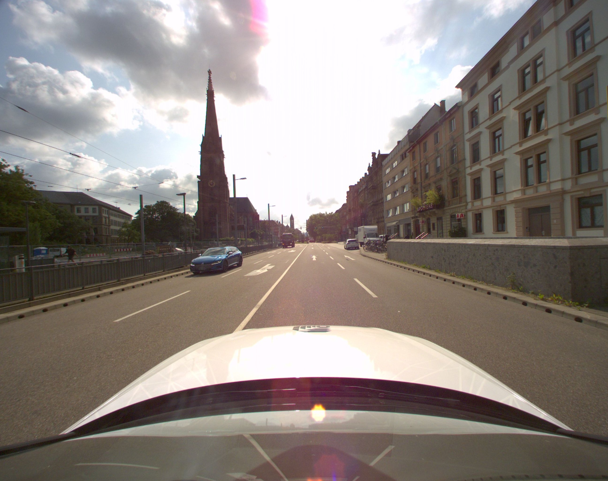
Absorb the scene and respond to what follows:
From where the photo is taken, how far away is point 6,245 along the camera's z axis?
3655mm

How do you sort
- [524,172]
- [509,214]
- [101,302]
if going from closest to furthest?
[101,302] < [524,172] < [509,214]

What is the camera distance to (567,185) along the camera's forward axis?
47.9 feet

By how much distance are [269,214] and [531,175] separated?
3755cm

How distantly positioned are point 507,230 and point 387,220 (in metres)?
29.4

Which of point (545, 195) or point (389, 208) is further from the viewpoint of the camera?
point (389, 208)

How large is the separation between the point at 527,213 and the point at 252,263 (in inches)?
876

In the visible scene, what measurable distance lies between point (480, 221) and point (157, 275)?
2684 cm

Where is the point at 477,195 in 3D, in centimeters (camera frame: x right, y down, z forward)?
(1661, -421, 2236)

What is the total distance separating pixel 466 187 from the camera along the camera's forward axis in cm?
2398

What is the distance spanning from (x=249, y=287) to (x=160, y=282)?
550 centimetres

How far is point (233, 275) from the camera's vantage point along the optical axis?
451 inches

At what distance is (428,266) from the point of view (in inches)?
409

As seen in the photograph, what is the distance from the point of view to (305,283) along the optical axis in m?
8.39

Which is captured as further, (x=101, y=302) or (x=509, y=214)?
(x=509, y=214)

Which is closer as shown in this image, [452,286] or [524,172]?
[452,286]

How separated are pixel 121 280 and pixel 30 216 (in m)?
6.60

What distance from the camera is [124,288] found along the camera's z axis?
29.2 ft

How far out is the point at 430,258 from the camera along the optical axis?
10228mm

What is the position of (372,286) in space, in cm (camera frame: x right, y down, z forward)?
(213, 156, 761)

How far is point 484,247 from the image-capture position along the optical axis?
698 centimetres

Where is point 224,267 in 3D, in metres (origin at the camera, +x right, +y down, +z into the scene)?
(-5.05, 1.70, 13.66)

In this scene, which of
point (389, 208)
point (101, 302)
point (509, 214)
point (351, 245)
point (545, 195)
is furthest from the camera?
point (389, 208)
